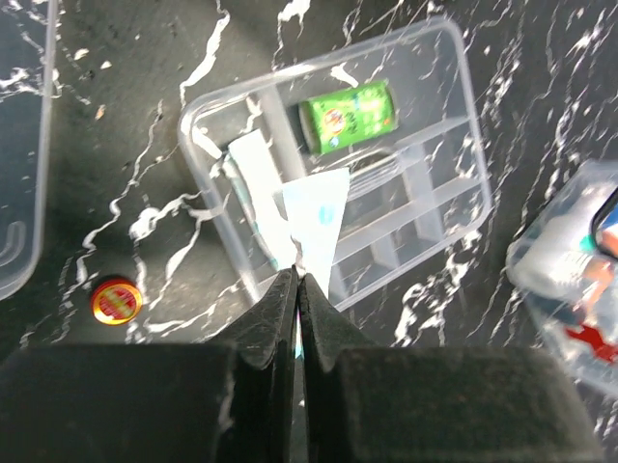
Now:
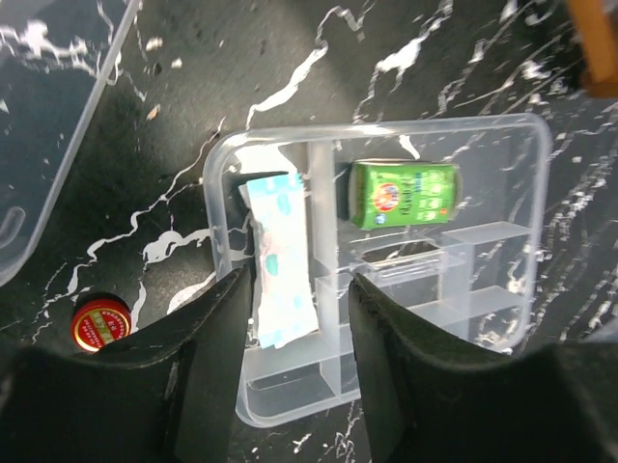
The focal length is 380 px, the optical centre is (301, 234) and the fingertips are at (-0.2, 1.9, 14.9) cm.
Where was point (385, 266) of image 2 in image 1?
[353, 181]
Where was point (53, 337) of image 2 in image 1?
[82, 321]
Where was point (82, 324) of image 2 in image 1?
[100, 303]
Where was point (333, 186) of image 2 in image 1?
[288, 126]
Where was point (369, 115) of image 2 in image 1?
[285, 63]
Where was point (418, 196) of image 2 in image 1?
[360, 113]
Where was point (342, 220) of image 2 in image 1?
[304, 152]
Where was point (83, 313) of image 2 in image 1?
[97, 294]
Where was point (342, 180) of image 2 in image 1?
[294, 120]
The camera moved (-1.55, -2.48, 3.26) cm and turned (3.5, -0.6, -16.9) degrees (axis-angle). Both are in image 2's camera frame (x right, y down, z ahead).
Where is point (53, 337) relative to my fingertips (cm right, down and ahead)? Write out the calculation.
Match in image 1: (82, 321)
Lens distortion: small
Corrected for the turn = (82, 321) rotated by (-3.5, 0.6, 16.9) degrees = (66, 277)
Parallax in y = 277 − 337 = -60 px
Pixels from centre = 277 − 234 = 43 px
Depth = (focal length × move down − pixels from centre × move ahead) / parallax = (380 × (-2.48) − 43 × 3.26) / (-60) = (-942.4 − 140.18) / (-60) = -1082.58 / (-60) = 18.0 cm
Right of the camera ≈ -11.9 cm
Down from the camera ≈ 5.0 cm
Offset = (right, down, depth) − fingertips = (-11.9, 5.0, 18.0) − (-0.2, 1.9, 14.9) = (-11.7, 3.1, 3.1) cm
Between the fingers? no
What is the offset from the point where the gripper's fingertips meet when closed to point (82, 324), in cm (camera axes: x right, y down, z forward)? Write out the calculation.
Match in image 1: (100, 303)
Lens distortion: small
Corrected for the turn = (100, 303) rotated by (-3.5, 0.6, 16.9) degrees = (89, 265)
Parallax in y = 265 − 324 = -59 px
Pixels from centre = 265 − 234 = 31 px
Depth = (focal length × move down − pixels from centre × move ahead) / parallax = (380 × (-2.48) − 31 × 3.26) / (-59) = (-942.4 − 101.06) / (-59) = -1043.46 / (-59) = 17.7 cm
Right of the camera ≈ -10.4 cm
Down from the camera ≈ 4.2 cm
Offset = (right, down, depth) − fingertips = (-10.4, 4.2, 17.7) − (-0.2, 1.9, 14.9) = (-10.2, 2.3, 2.8) cm
Between the fingers? no
